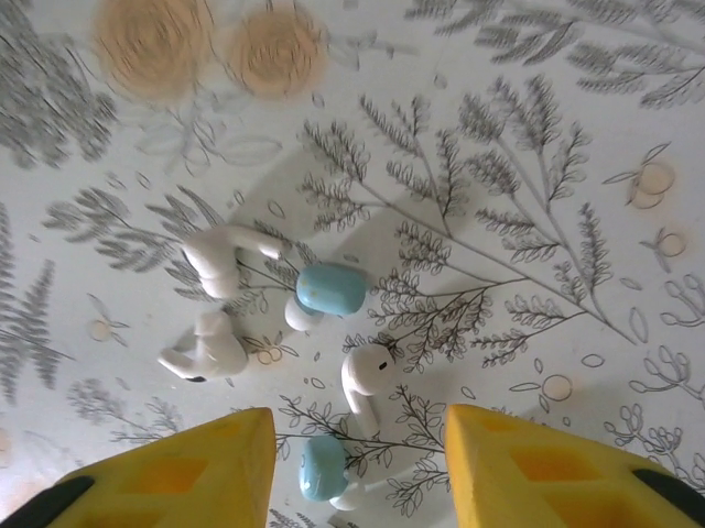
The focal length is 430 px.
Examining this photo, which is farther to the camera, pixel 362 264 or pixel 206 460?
pixel 362 264

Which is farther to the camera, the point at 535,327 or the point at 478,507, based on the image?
the point at 535,327

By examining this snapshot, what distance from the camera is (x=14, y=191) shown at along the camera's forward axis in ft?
0.503

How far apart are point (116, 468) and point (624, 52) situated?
156 millimetres

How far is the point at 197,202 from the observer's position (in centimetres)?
14.4

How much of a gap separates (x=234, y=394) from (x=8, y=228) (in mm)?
103

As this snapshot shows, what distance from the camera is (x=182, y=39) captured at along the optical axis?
13.8 cm

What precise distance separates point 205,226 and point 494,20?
0.362 feet

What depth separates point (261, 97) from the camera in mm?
137

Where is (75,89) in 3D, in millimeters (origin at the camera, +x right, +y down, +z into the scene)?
(-96, -59, 145)

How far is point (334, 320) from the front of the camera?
0.144 m

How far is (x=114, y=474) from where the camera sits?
0.064m

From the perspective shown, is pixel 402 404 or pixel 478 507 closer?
pixel 478 507

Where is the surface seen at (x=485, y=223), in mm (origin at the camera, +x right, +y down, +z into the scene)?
(40, -12, 133)

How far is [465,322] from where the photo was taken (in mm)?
138

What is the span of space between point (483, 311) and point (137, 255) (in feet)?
0.391

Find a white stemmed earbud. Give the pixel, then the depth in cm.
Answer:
[369, 385], 13.2 cm

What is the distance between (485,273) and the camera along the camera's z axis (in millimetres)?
135
